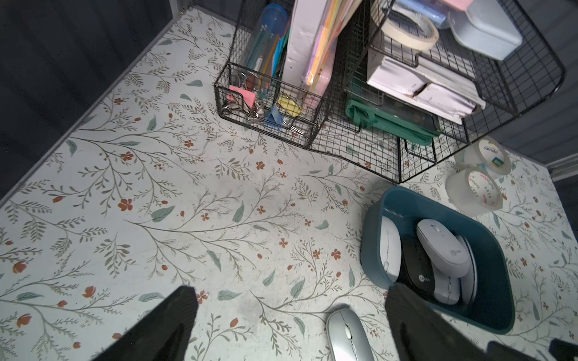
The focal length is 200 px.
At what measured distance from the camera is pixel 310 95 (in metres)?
0.38

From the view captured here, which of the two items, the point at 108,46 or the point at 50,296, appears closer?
the point at 50,296

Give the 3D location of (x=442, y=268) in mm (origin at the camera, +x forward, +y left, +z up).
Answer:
(335, -255, -137)

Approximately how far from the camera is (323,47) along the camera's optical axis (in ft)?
1.02

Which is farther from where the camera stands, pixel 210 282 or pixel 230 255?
pixel 230 255

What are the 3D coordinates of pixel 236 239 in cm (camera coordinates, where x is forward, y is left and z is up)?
(31.2, 8.0, -8.5)

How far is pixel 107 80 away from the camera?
1.315ft

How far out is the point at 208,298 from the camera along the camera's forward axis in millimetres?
273

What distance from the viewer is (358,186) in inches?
16.14

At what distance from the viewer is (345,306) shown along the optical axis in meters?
0.31

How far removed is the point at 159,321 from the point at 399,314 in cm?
9.3

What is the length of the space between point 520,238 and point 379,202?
0.42 meters

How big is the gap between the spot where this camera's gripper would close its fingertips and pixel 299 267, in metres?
0.24

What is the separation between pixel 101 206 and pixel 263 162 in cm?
24.4

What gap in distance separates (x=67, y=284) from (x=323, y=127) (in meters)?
0.46

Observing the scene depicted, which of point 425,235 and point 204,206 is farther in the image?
point 425,235

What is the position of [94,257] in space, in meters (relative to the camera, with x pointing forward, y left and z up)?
(0.260, 0.249, -0.093)

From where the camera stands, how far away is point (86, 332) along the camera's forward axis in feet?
0.76

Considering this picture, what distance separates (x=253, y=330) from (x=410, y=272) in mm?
259

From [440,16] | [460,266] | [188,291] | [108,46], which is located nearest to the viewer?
[188,291]

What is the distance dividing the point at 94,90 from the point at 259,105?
0.31 meters

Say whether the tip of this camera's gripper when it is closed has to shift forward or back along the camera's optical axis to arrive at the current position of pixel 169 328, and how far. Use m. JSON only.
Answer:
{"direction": "back", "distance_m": 0.019}

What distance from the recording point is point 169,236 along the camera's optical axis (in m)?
0.29

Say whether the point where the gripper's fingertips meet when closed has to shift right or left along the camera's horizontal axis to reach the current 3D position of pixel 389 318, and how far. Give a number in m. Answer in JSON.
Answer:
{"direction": "right", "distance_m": 0.047}

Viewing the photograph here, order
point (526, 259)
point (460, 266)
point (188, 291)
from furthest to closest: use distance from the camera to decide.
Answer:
1. point (526, 259)
2. point (460, 266)
3. point (188, 291)

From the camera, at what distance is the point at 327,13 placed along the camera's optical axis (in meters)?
0.28

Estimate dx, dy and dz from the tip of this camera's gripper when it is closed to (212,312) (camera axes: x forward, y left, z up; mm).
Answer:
(173, 100, -114)
